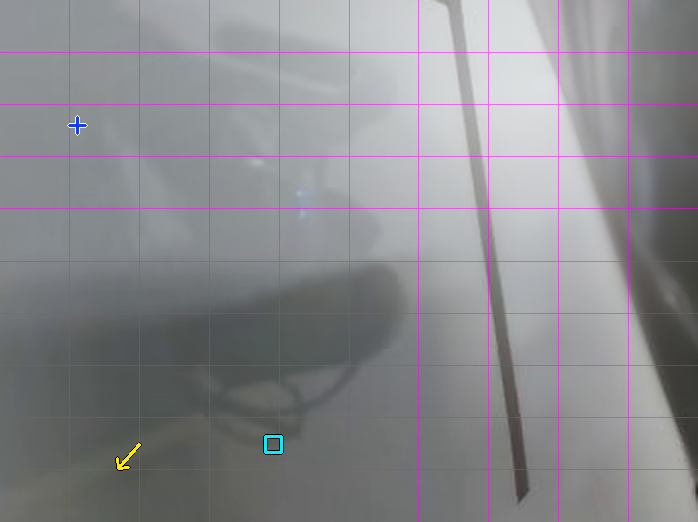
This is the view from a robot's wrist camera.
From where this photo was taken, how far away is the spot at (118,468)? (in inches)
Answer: 9.8
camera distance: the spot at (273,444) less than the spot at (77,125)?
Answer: No
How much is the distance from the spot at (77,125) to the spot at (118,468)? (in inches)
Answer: 2.7
